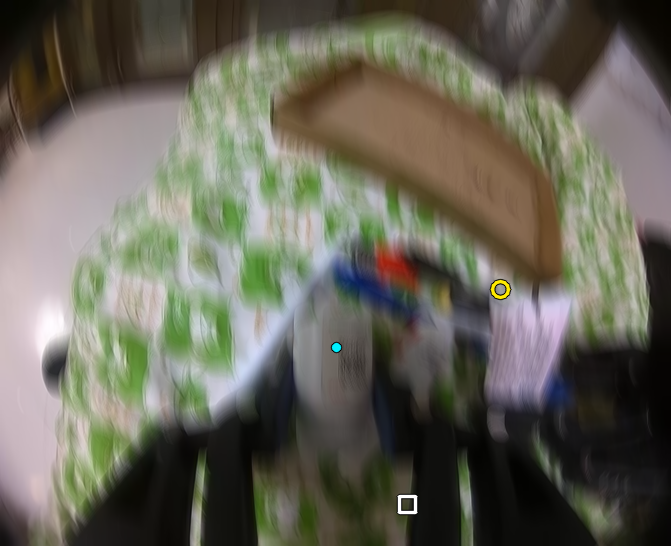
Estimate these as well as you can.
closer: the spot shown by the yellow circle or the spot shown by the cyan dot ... The spot shown by the cyan dot.
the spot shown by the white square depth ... 11.0 centimetres.
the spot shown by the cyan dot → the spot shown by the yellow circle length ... 18.3 centimetres.
